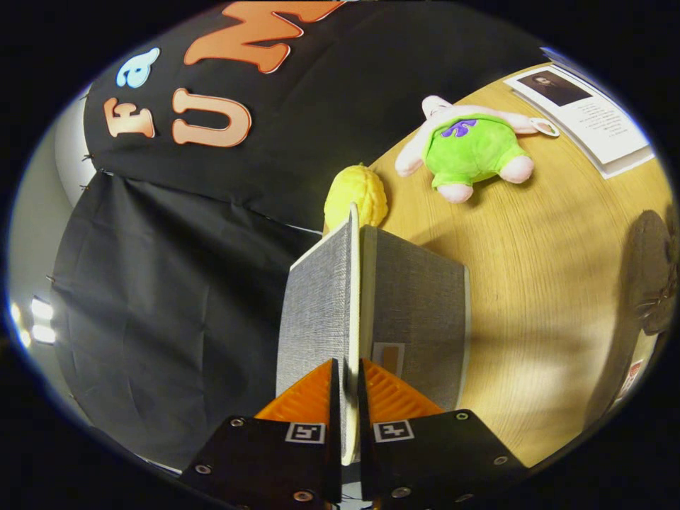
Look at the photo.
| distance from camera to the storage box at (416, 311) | 19.7 centimetres |
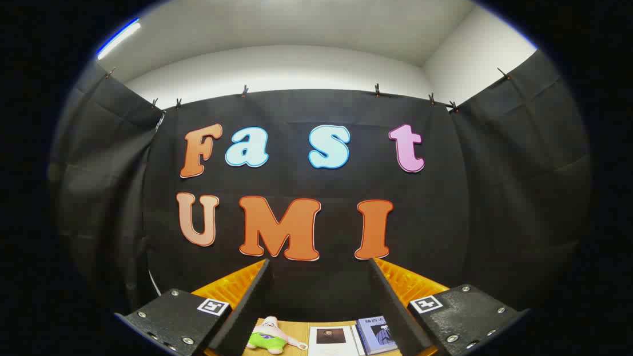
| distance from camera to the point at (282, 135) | 90.0 centimetres |
